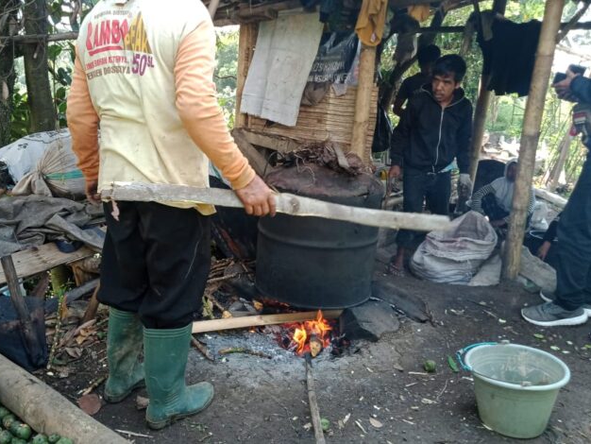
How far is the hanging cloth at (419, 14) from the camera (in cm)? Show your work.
Opposite edges: (407, 13), (430, 13)
True span ≈ 23.7 cm
Span in pixels = 430 − 407 = 23 px
Focal length ≈ 510 px
Distance = focal length × true span / span in pixels = 510 × 23.7 / 23 = 525.5 cm
